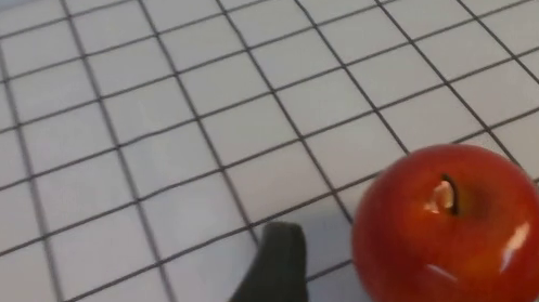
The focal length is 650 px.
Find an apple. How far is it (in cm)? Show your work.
Location: (454, 244)
Endpoints: (373, 300), (532, 184)
Apparent size = sqrt((532 - 373)^2 + (300 - 184)^2) = 197 px
True size: about 8.0 cm
Depth = focal length * true size / apparent size = 650 * 8.0 / 197 = 26.4 cm
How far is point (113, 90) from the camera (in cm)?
40.3
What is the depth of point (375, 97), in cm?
38.9
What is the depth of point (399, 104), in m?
0.385
